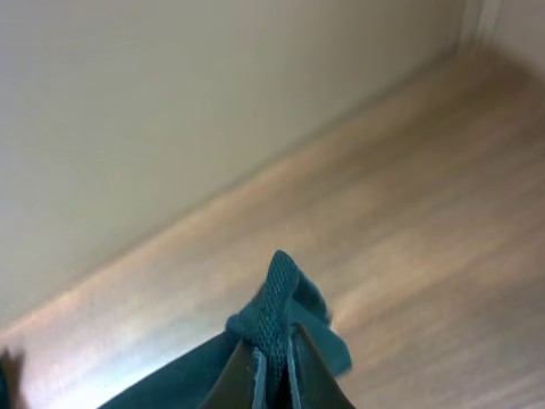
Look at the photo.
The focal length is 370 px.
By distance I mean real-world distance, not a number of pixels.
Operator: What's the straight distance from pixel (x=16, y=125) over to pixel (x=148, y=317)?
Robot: 34.5cm.
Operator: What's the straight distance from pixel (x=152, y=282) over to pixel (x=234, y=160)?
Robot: 25.6cm.
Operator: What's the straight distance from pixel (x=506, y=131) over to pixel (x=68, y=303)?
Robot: 80.7cm.
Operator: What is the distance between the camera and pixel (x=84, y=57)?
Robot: 42.2cm.
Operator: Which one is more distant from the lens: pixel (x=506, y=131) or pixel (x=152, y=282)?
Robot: Pixel (x=152, y=282).
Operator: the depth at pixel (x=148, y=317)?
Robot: 61.8cm.
